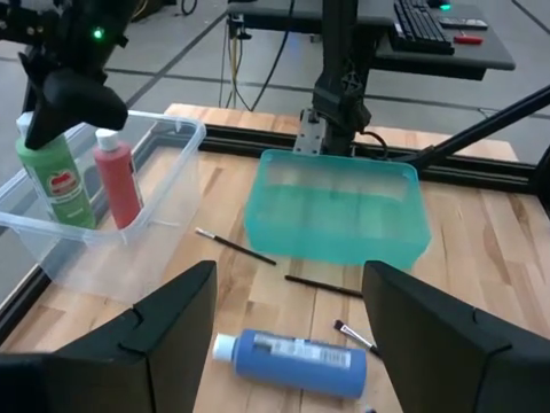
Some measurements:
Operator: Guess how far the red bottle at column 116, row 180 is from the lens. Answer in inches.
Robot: 19.2 in.
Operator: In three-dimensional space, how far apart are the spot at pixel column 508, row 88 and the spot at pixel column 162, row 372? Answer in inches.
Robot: 140.8 in.
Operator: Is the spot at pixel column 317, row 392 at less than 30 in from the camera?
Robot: Yes.
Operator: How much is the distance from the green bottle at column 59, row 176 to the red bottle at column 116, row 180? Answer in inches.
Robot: 3.6 in.
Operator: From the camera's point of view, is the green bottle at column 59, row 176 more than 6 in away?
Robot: Yes.
